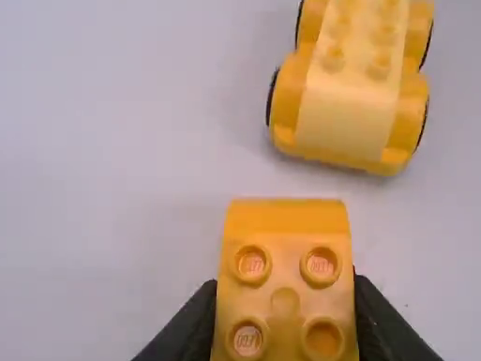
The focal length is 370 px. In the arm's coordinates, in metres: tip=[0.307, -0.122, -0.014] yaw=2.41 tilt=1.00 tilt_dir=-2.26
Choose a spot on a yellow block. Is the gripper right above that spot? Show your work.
Yellow block: pixel (286, 297)
Spot straight below the gripper: (286, 297)
Gap right in the picture ≈ 0.001 m
Gap up in the picture ≈ -0.002 m
Picture right, in the arm's axes = (cos(yaw), sin(yaw)) = (cos(2.41), sin(2.41)) = (-0.744, 0.668)
Picture up, in the arm's axes = (-sin(yaw), cos(yaw)) = (-0.668, -0.744)
Move = gap right · picture right + gap up · picture up = 0.001 · (-0.744, 0.668) + (-0.002) · (-0.668, -0.744) = (0.001, 0.002) m
Target = tip + move = (0.307, -0.122) + (0.001, 0.002) = (0.308, -0.120) m
Length of the move = √(0.001² + 0.002²) = 0.002 m
Lined up (within 0.02 m)? 0.002 < 0.02, so yes
